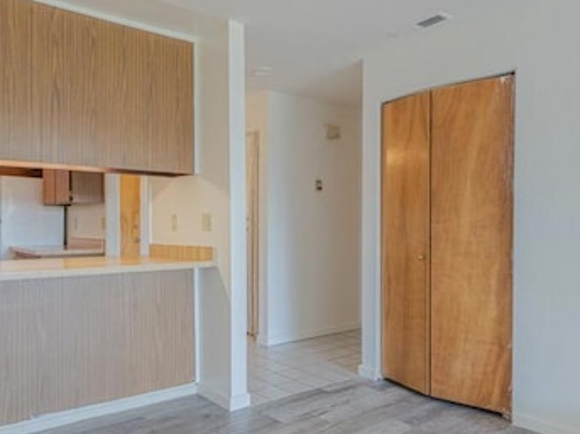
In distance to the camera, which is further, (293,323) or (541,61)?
(293,323)

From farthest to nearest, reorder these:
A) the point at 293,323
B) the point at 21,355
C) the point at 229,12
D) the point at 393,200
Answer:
the point at 293,323
the point at 393,200
the point at 229,12
the point at 21,355

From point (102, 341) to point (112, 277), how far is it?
0.39 metres

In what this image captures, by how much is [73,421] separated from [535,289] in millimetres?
2774

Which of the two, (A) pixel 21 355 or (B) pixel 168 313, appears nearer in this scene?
(A) pixel 21 355

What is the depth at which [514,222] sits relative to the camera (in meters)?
3.13

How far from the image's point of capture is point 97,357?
2818mm

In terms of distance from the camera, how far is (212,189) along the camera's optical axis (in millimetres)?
3246

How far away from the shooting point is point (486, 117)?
3204 millimetres

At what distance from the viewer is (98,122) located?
2.82m

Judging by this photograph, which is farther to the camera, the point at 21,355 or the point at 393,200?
the point at 393,200

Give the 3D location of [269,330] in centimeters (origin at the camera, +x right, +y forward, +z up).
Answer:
(-23, 476, -109)

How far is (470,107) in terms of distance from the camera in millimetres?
3263

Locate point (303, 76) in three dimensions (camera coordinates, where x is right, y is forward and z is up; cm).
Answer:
(9, 439, 124)

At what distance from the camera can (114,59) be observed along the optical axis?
9.47 feet

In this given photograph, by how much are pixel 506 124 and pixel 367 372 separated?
6.57 ft

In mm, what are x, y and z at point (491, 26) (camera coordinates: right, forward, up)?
(1191, 3224, 1170)

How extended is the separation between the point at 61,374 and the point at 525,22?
11.1ft

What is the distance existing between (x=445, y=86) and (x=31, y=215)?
4771 mm

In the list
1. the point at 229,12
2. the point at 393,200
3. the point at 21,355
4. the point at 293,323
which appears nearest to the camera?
the point at 21,355

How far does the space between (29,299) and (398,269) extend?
2477 millimetres

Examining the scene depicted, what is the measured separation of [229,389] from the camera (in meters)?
3.11

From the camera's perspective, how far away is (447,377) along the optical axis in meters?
3.39
